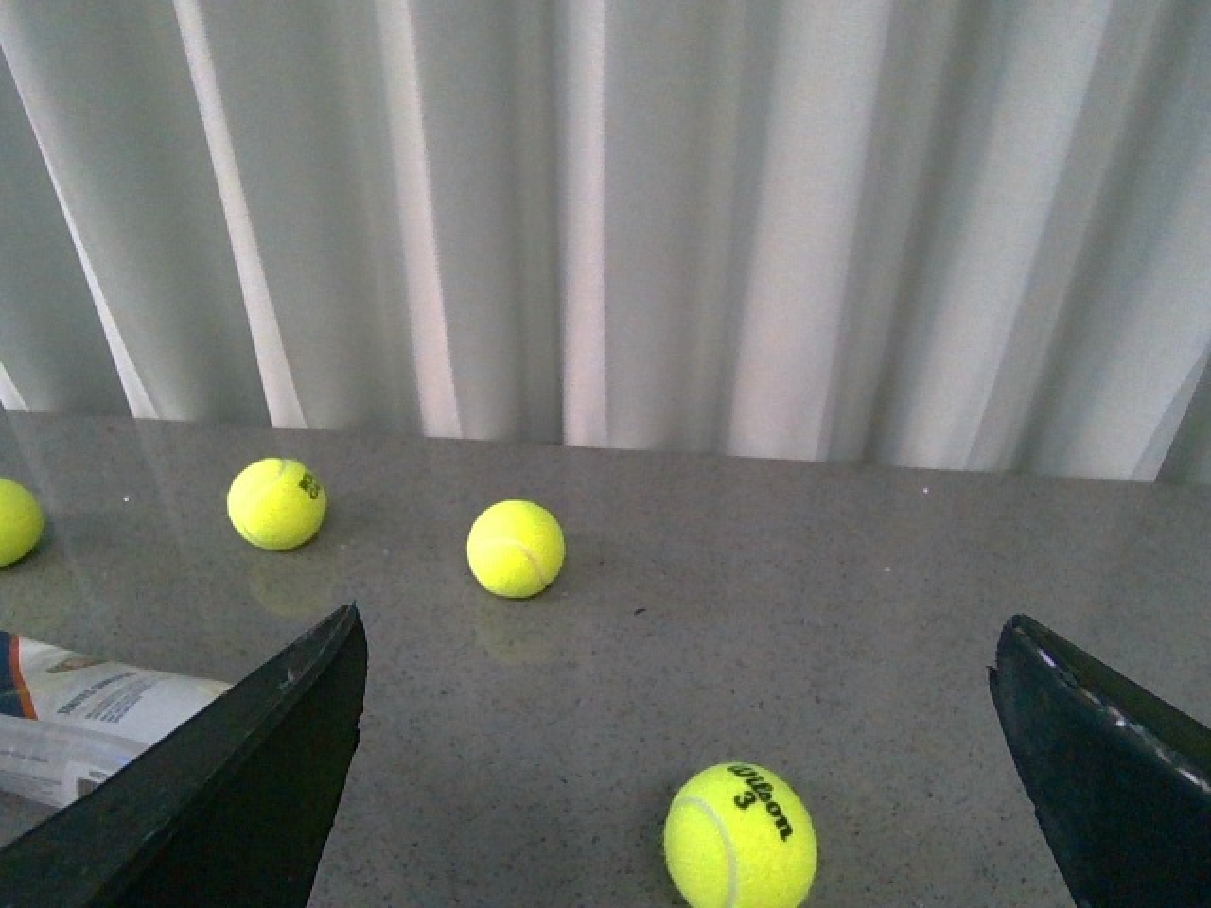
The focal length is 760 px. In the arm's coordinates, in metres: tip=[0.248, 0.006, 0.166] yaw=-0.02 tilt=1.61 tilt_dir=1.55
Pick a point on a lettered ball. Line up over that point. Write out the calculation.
Lettered ball: pixel (738, 833)
Where the gripper would land: below the image
Error right in the image ≈ 0.044 m
Error up in the image ≈ 0.124 m
Image right, in the arm's axes = (cos(yaw), sin(yaw)) = (cos(-0.02), sin(-0.02)) = (1.000, -0.020)
Image up, in the arm's axes = (-sin(yaw), cos(yaw)) = (0.020, 1.000)
Move = error right × image right + error up × image up = 0.044 × (1.000, -0.020) + 0.124 × (0.020, 1.000) = (0.046, 0.123) m
Target = tip + move = (0.248, 0.006) + (0.046, 0.123) = (0.294, 0.129) m
Distance to move = √(0.046² + 0.123²) = 0.131 m
Lined up before the move (within 0.02 m)? 0.131 ≥ 0.02, so no
